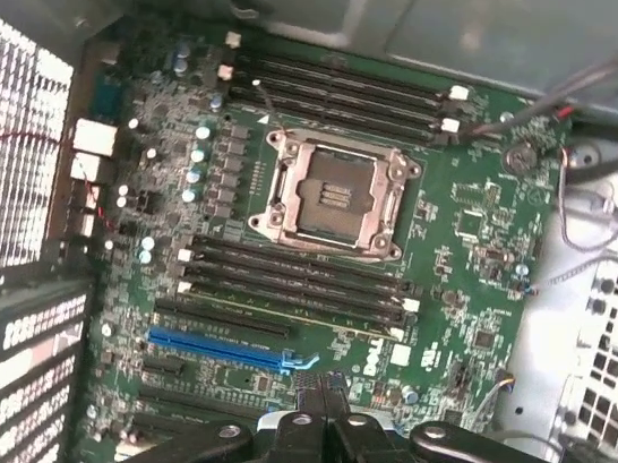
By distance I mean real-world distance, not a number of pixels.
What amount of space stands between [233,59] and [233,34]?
0.015 meters

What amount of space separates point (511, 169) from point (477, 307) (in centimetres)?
9.5

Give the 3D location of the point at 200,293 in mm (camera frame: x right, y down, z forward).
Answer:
(-72, 42, 294)

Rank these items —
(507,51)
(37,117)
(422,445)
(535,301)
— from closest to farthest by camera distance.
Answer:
(422,445) → (37,117) → (507,51) → (535,301)

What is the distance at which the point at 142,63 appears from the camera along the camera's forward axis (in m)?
0.289

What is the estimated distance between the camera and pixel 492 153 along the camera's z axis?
30.2 cm

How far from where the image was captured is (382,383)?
0.304 m

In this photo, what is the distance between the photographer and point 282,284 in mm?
295

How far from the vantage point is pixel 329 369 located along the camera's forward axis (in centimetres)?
30.3

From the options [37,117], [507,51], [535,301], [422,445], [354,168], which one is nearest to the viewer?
[422,445]

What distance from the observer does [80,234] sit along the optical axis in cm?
28.2

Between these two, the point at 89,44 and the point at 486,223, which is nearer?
the point at 89,44

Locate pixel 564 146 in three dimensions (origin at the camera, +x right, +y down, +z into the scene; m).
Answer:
(0.166, -0.055, 0.296)

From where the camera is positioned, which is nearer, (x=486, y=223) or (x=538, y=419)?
(x=486, y=223)

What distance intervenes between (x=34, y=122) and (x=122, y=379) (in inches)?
6.84

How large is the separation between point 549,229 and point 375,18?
0.185 metres

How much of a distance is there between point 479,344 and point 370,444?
0.775ft

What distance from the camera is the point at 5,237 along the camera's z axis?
217mm

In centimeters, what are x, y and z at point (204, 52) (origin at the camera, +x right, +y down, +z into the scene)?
(-6.8, -11.6, 29.0)

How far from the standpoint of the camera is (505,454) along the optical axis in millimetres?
91

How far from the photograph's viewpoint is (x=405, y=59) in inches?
11.35

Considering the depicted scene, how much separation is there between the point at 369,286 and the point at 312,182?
7.9 centimetres

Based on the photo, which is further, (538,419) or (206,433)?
(538,419)
